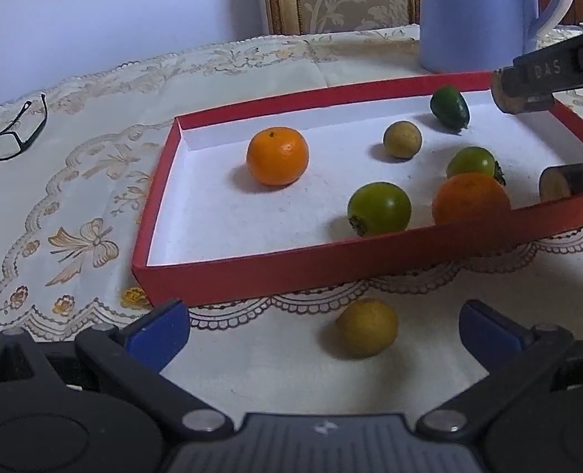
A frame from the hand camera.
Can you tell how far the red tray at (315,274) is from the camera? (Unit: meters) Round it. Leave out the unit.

0.21

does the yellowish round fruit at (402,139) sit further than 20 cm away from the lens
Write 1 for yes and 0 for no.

1

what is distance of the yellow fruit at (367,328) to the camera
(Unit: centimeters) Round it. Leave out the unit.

17

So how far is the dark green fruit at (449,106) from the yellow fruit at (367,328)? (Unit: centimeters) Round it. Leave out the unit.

23

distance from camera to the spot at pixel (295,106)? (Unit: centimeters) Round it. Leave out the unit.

35

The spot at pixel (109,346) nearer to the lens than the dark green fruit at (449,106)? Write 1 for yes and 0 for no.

1

